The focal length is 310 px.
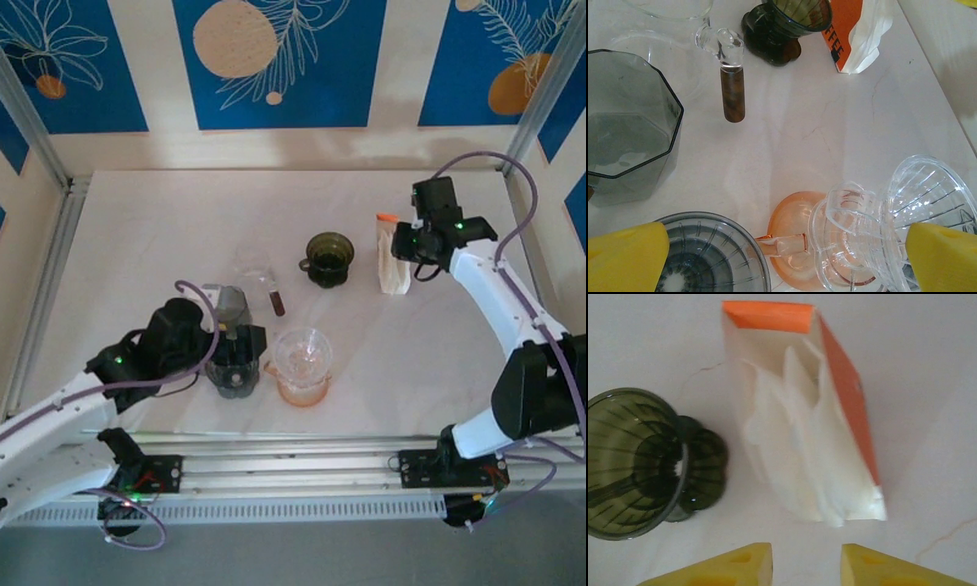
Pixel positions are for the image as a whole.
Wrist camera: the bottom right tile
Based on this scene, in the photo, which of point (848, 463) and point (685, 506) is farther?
point (685, 506)

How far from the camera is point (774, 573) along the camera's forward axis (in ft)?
0.857

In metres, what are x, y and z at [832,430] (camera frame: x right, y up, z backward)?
(0.027, 0.005, -0.163)

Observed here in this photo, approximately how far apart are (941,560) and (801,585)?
0.381 feet

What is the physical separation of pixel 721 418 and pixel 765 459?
0.428ft

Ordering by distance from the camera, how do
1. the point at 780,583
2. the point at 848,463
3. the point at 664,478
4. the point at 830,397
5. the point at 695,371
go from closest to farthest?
the point at 830,397 < the point at 848,463 < the point at 780,583 < the point at 664,478 < the point at 695,371

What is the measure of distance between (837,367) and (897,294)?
15.0 centimetres

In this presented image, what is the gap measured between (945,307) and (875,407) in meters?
0.108

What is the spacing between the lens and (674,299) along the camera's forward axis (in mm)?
326

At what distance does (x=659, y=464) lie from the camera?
28.3 centimetres

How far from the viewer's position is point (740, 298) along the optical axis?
0.308 metres

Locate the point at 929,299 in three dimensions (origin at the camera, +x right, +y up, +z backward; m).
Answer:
(0.131, 0.125, -0.264)

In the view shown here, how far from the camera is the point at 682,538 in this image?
0.286m

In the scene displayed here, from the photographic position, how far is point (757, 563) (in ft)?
0.246

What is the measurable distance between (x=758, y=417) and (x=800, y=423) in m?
0.024

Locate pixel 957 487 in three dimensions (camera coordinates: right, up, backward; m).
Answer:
(0.142, -0.038, -0.236)

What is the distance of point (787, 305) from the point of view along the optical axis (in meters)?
0.150

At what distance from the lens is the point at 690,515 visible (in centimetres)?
28.1

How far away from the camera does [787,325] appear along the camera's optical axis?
0.510ft

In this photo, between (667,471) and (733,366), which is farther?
(667,471)

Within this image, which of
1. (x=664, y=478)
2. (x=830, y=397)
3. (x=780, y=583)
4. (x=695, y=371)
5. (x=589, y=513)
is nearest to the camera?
(x=830, y=397)

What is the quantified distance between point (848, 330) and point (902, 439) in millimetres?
110
